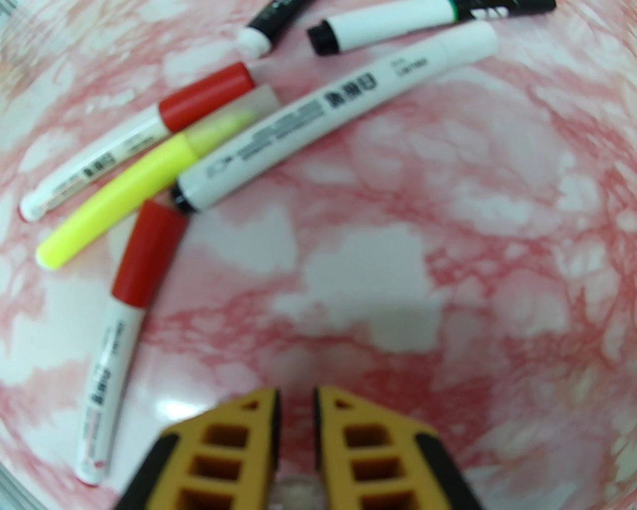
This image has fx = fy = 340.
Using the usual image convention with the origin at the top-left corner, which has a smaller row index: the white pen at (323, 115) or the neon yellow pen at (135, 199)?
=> the white pen
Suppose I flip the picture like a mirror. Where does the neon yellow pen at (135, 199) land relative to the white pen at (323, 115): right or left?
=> right
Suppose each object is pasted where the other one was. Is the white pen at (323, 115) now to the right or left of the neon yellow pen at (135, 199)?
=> left
